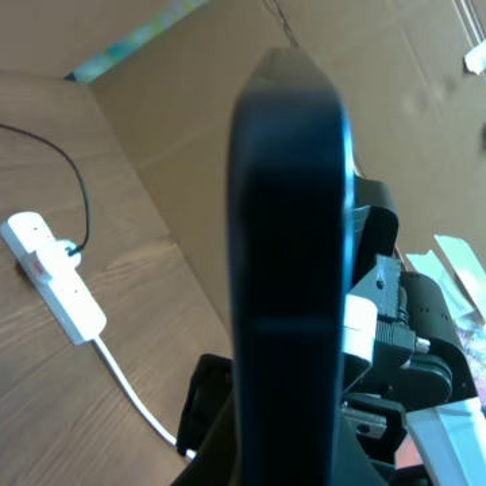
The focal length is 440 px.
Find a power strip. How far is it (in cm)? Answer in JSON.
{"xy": [39, 250], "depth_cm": 59.9}
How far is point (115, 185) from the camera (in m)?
0.91
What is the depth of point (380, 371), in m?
0.17
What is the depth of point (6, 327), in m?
0.56
